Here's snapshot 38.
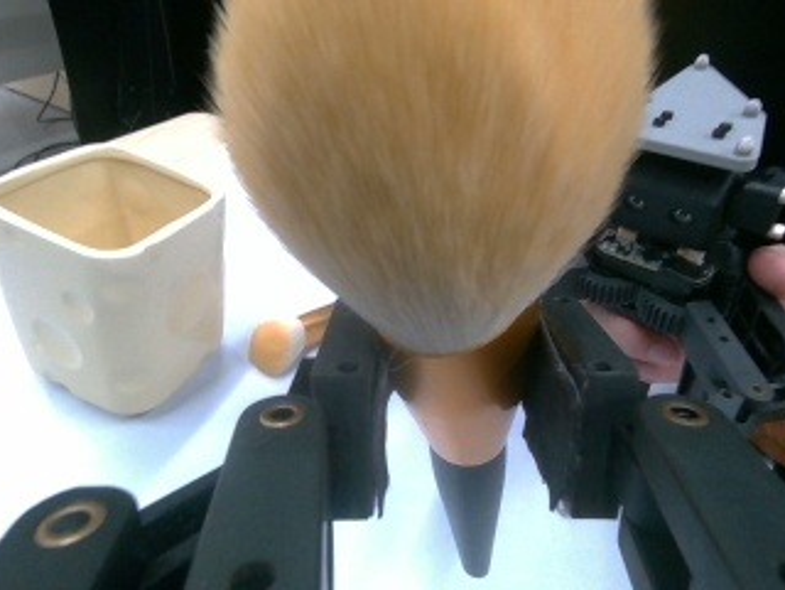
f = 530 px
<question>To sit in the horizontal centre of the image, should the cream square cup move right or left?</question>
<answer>Right.</answer>
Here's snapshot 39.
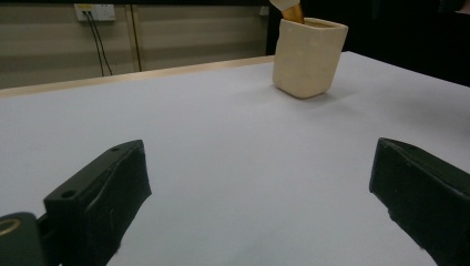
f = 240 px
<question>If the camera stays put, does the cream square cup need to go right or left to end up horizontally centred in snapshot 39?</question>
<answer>Left.</answer>
